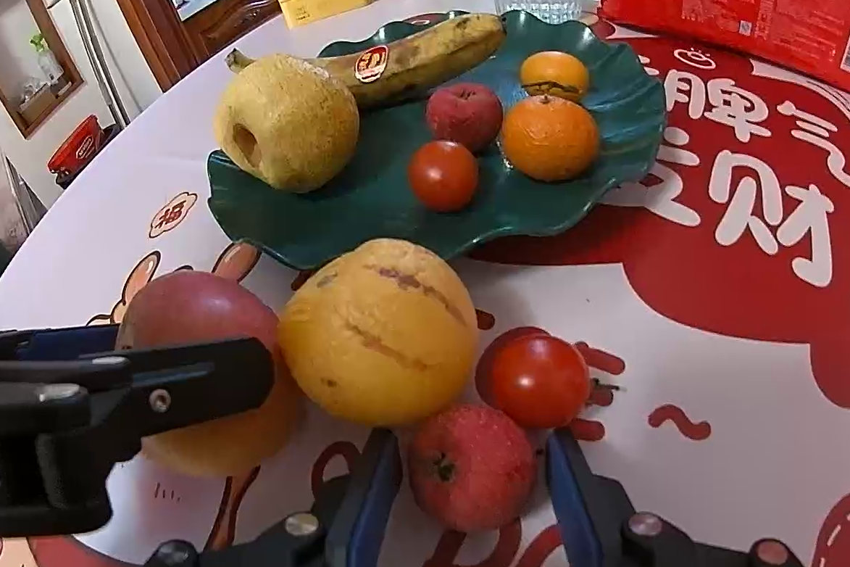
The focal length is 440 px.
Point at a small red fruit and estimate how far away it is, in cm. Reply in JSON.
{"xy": [470, 467], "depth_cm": 10.0}
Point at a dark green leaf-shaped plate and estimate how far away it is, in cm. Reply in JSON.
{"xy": [324, 230], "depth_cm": 17.6}
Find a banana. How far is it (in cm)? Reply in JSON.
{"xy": [426, 50], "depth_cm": 19.9}
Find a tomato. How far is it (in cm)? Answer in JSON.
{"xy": [539, 381], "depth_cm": 11.5}
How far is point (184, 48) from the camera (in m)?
0.823
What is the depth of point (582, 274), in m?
0.161
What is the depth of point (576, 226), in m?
0.173
